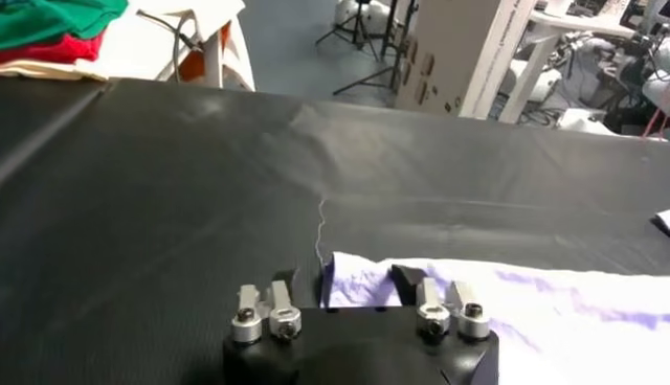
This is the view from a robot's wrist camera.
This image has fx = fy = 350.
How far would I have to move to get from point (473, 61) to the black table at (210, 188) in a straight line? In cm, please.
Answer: 109.6
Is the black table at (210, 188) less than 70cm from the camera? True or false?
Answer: true
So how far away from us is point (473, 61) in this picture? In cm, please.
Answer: 112.2
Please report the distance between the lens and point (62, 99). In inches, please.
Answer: 13.7
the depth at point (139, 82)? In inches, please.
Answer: 15.6
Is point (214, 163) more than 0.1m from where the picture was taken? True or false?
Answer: true
